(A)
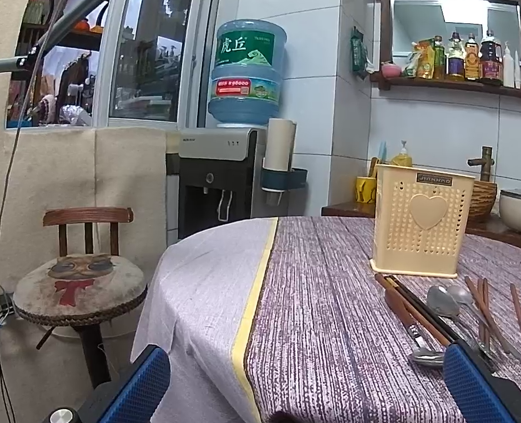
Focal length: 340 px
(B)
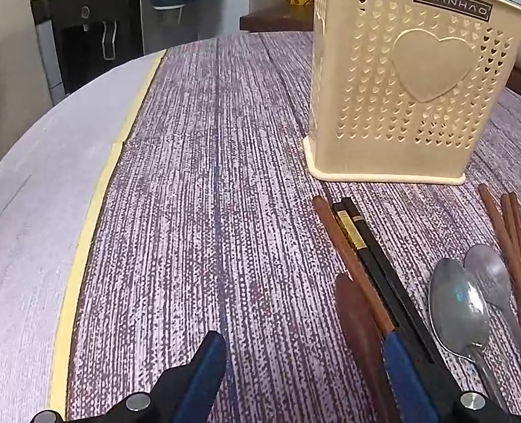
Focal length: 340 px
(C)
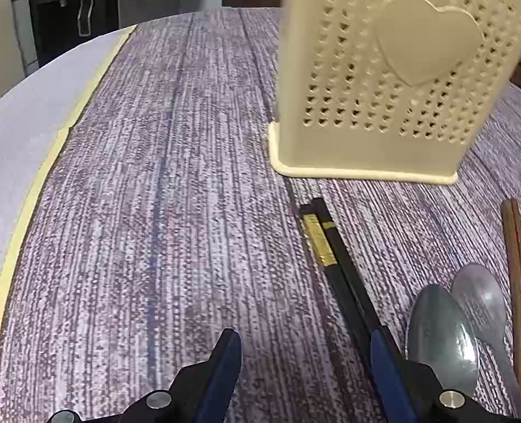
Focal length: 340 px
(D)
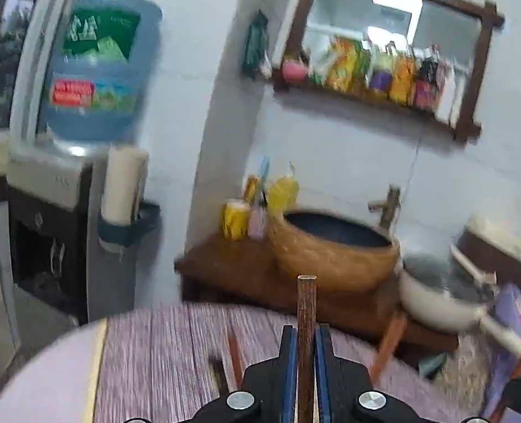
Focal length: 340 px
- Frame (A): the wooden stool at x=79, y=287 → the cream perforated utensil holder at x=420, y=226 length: 62.4 centimetres
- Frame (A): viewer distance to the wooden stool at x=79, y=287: 60.6 centimetres
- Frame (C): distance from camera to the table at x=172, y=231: 16.9 centimetres
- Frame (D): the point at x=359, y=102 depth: 104.1 centimetres
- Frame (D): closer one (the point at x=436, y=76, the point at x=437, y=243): The point at x=436, y=76
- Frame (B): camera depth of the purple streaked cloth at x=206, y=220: 21.1 centimetres
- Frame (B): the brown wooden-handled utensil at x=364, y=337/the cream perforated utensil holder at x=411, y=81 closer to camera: The brown wooden-handled utensil
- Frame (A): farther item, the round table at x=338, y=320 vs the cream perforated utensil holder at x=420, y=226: The cream perforated utensil holder
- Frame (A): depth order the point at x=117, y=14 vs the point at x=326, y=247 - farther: The point at x=117, y=14
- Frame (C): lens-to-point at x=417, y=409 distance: 6.4 centimetres
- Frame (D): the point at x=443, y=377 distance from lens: 72.1 centimetres
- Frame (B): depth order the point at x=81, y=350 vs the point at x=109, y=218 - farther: The point at x=109, y=218
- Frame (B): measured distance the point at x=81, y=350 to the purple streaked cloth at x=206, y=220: 10.7 centimetres
